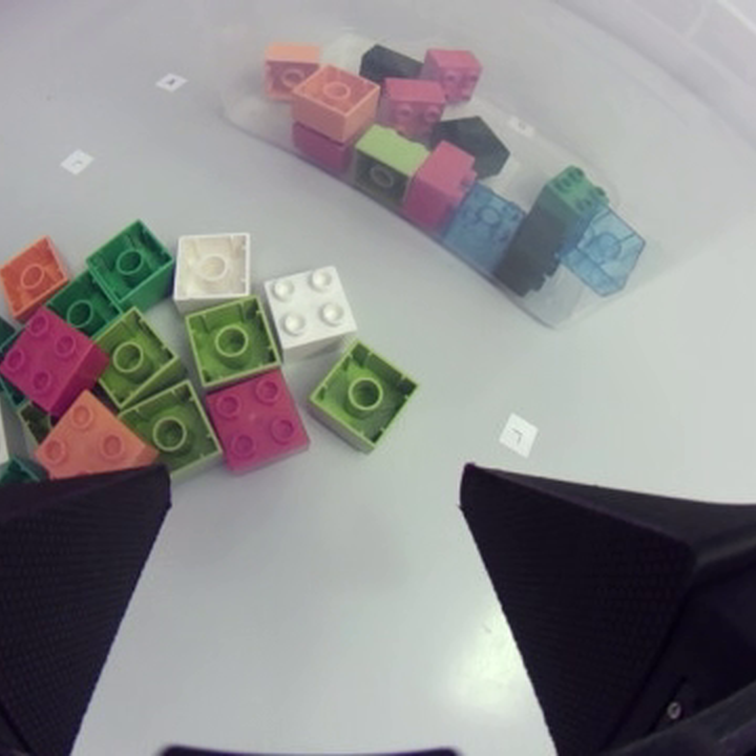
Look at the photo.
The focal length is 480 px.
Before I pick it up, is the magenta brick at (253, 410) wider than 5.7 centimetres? no
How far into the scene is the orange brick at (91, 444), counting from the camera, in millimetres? 147 millimetres from the camera.
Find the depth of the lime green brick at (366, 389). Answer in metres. The lime green brick at (366, 389) sits about 0.189 metres away.
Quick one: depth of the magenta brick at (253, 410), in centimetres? 17.8 centimetres or so.
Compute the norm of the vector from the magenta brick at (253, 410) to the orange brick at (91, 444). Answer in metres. 0.061 metres
